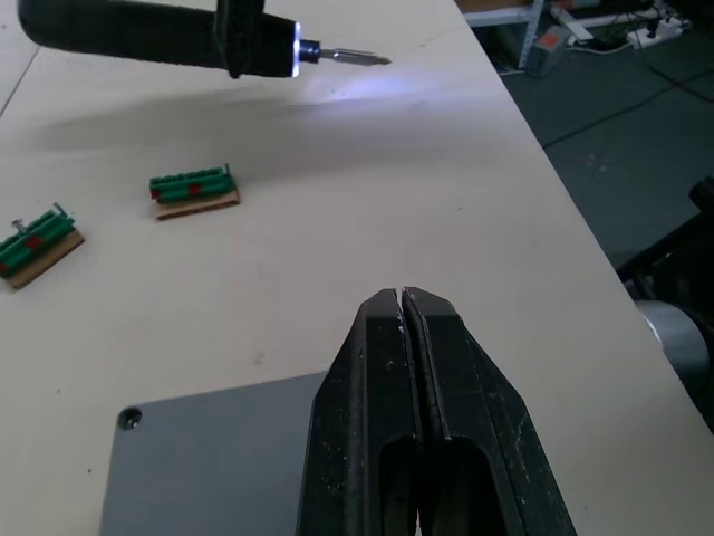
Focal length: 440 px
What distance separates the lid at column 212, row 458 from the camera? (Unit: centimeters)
The depth is 12.9 centimeters.
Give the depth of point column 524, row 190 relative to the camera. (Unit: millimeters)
Maybe 270 millimeters.
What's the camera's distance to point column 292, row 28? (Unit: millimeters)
That's 294 millimeters.
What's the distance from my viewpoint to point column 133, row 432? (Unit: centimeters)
It's roughly 13.5 centimeters from the lens.
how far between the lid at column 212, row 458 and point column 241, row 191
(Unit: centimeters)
approx 18.0 centimeters
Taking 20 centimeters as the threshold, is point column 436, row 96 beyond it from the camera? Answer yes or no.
Yes.
